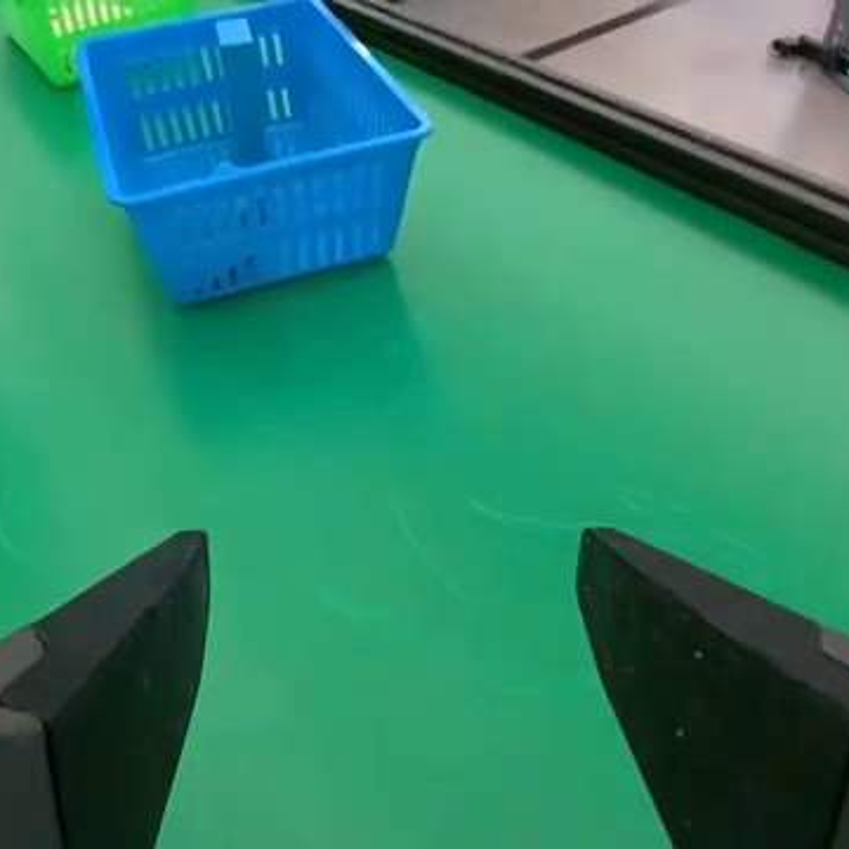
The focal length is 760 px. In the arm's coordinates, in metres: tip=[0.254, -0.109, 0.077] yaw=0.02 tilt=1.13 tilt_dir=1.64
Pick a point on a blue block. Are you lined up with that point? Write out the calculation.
Blue block: at (237, 38)
Spot straight below the gripper: (403, 774)
Gap right in the picture ≈ -0.046 m
Gap up in the picture ≈ 0.269 m
Picture right, in the arm's axes = (cos(yaw), sin(yaw)) = (cos(0.02), sin(0.02)) = (1.000, 0.020)
Picture up, in the arm's axes = (-sin(yaw), cos(yaw)) = (-0.020, 1.000)
Move = gap right × picture right + gap up × picture up = -0.046 × (1.000, 0.020) + 0.269 × (-0.020, 1.000) = (-0.051, 0.268) m
New position = tip + move = (0.254, -0.109) + (-0.051, 0.268) = (0.203, 0.159) m
Distance to move = √((-0.051)² + 0.268²) = 0.273 m
Lined up (within 0.02 m)? 0.273 ≥ 0.02, so no
